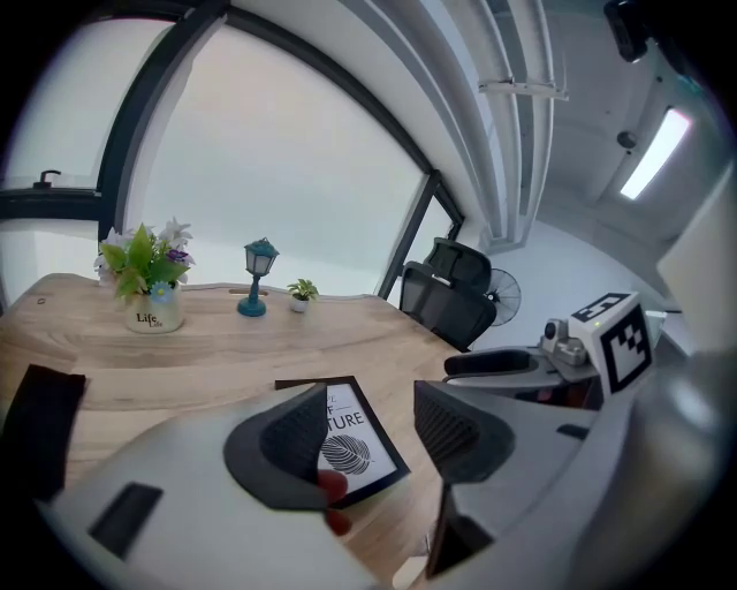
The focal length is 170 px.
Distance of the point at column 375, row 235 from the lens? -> The point at column 375, row 235 sits about 121.3 centimeters away.
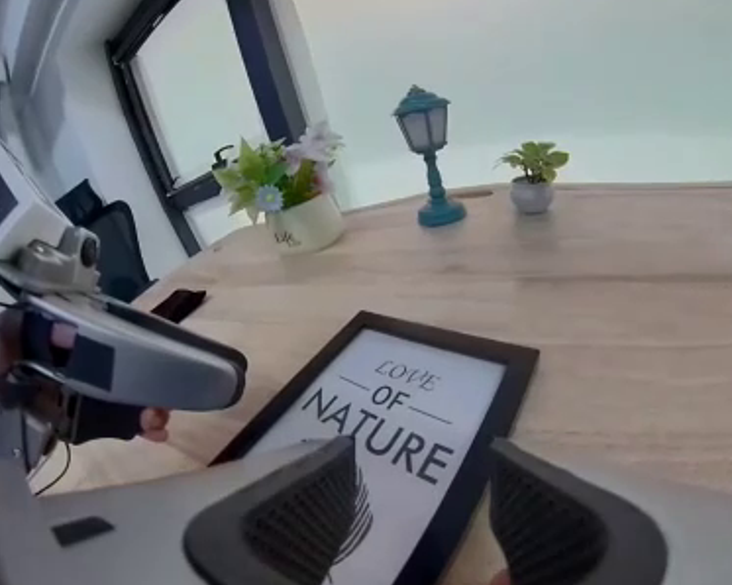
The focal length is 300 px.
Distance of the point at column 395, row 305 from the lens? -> The point at column 395, row 305 sits about 27.7 centimeters away.
